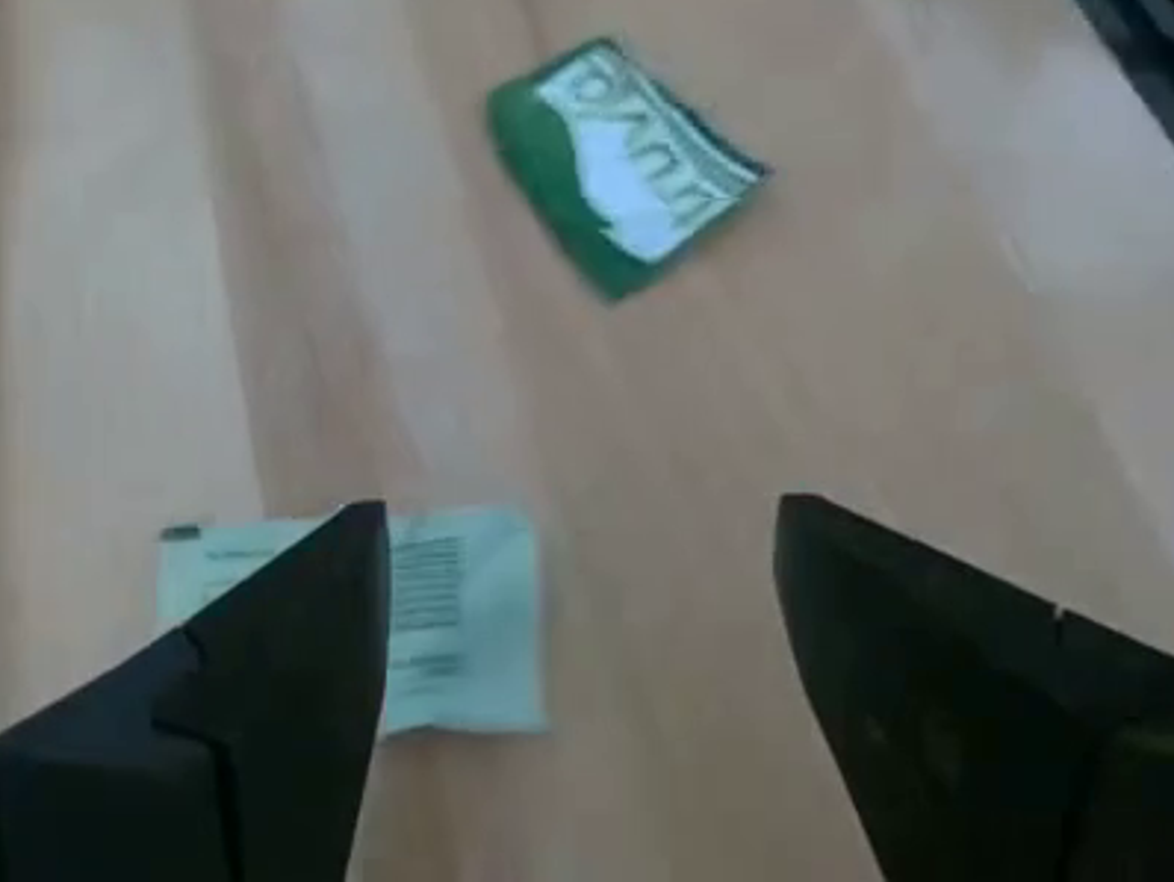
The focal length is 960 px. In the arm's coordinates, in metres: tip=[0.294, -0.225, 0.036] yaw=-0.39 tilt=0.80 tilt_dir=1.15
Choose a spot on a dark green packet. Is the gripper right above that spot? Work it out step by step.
Dark green packet: at (626, 163)
Spot straight below the gripper: (544, 610)
Gap right in the image ≈ 0.017 m
Gap up in the image ≈ 0.084 m
Image right, in the arm's axes = (cos(yaw), sin(yaw)) = (cos(-0.39), sin(-0.39)) = (0.925, -0.380)
Image up, in the arm's axes = (-sin(yaw), cos(yaw)) = (0.380, 0.925)
Move = gap right × image right + gap up × image up = 0.017 × (0.925, -0.380) + 0.084 × (0.380, 0.925) = (0.048, 0.071) m
New position = tip + move = (0.294, -0.225) + (0.048, 0.071) = (0.342, -0.154) m
Distance to move = √(0.048² + 0.071²) = 0.086 m
Lined up (within 0.02 m)? 0.086 ≥ 0.02, so no
